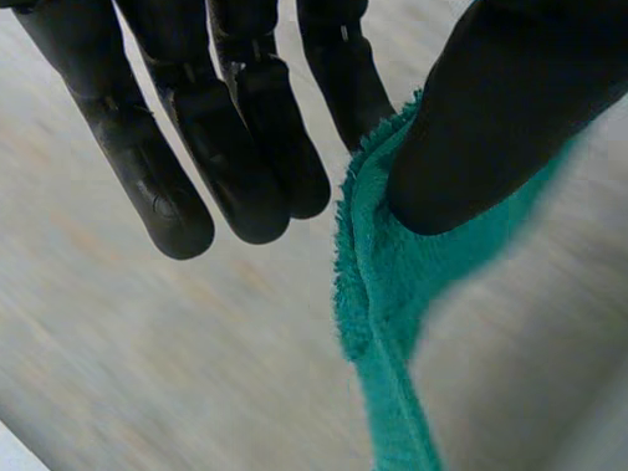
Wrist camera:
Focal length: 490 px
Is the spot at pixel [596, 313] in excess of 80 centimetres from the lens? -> no
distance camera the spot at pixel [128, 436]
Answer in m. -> 0.562
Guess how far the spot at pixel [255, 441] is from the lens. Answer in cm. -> 55.3
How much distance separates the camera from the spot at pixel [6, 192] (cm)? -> 62.7
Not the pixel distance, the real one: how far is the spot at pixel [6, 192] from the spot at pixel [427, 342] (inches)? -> 22.2
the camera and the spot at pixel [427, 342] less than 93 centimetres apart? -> yes
